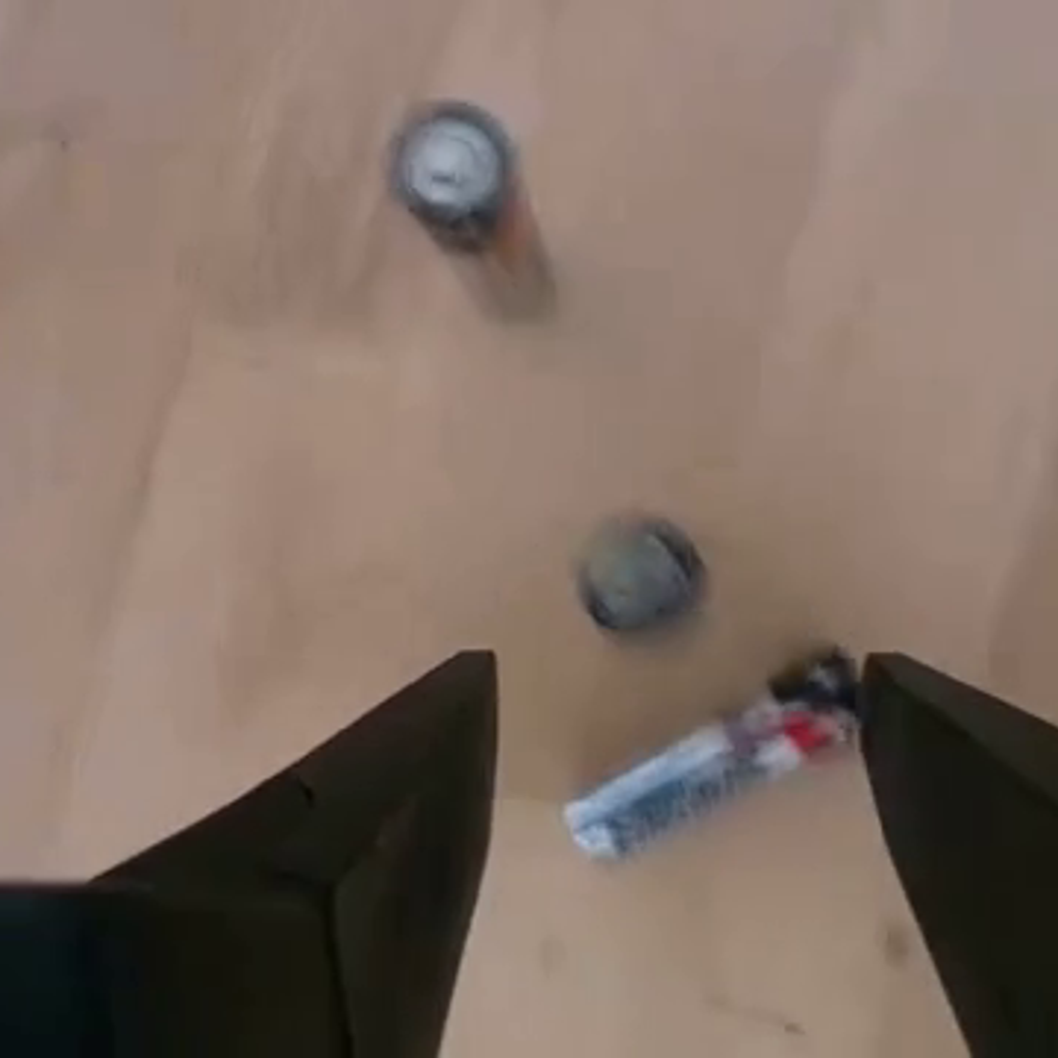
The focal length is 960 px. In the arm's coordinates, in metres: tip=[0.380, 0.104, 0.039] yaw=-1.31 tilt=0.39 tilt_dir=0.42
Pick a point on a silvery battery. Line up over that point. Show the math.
Silvery battery: pixel (706, 777)
Where the gripper would land: (685, 665)
Gap right in the picture ≈ 0.003 m
Gap up in the picture ≈ -0.015 m
Picture right, in the arm's axes = (cos(yaw), sin(yaw)) = (cos(-1.31), sin(-1.31)) = (0.258, -0.966)
Picture up, in the arm's axes = (-sin(yaw), cos(yaw)) = (0.966, 0.258)
Move = gap right × picture right + gap up × picture up = 0.003 × (0.258, -0.966) + (-0.015) × (0.966, 0.258) = (-0.014, -0.007) m
New position = tip + move = (0.380, 0.104) + (-0.014, -0.007) = (0.366, 0.097) m
Distance to move = √((-0.014)² + (-0.007)²) = 0.016 m
Already lined up (within 0.02 m)? 0.016 < 0.02, so yes
